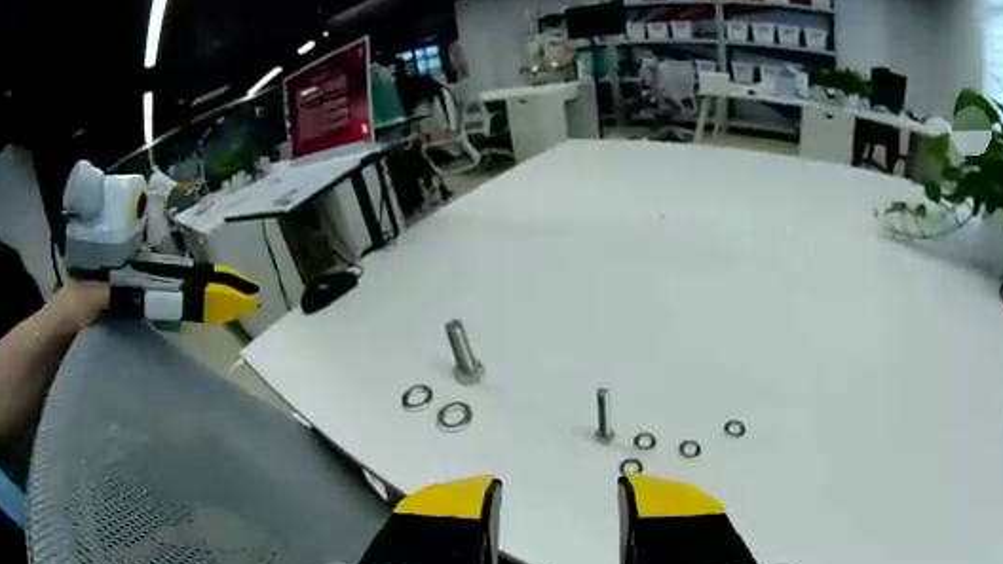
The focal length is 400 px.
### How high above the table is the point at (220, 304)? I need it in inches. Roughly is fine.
8

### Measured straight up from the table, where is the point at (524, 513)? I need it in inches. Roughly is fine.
0

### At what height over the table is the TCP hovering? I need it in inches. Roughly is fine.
7

